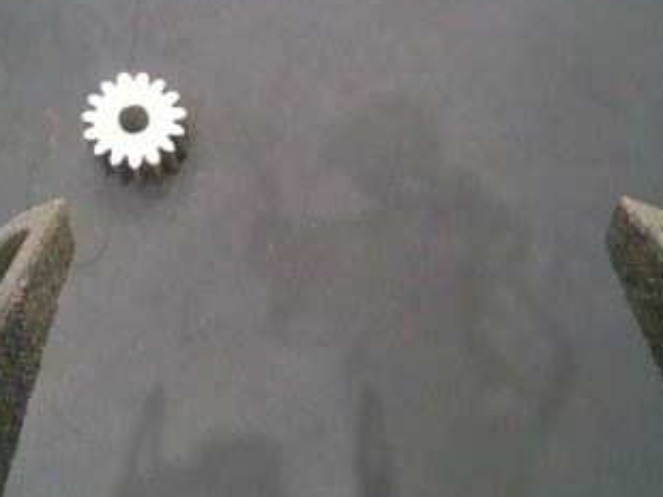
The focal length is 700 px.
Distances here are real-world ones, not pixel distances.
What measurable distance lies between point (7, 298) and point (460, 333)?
0.29m

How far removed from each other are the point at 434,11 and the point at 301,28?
7.9cm

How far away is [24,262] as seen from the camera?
10.1cm

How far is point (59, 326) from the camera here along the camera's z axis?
33.7cm

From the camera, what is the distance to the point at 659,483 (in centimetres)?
36.0

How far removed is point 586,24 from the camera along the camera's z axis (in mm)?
420

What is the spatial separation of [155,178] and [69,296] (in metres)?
0.07

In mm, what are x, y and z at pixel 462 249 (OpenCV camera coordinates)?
(68, 1, 376)

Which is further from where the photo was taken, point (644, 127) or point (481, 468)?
point (644, 127)

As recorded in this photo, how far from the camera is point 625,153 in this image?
403 millimetres

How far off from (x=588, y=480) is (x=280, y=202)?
0.21m

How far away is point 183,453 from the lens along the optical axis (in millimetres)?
331

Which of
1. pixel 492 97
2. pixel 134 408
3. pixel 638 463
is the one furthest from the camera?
pixel 492 97

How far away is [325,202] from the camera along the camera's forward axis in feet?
1.22

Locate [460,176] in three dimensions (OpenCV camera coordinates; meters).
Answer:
(0.069, -0.039, 0.386)

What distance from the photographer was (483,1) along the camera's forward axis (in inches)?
16.33

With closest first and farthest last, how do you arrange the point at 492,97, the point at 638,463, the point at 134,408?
the point at 134,408 → the point at 638,463 → the point at 492,97

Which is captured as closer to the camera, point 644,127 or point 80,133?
point 80,133

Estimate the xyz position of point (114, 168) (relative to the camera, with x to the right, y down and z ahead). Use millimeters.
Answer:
(-109, -40, 342)

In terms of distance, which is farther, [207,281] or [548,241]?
[548,241]

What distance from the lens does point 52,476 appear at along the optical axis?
32.0 centimetres

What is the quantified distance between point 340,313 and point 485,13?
19.8cm

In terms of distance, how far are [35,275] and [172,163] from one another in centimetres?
25.8
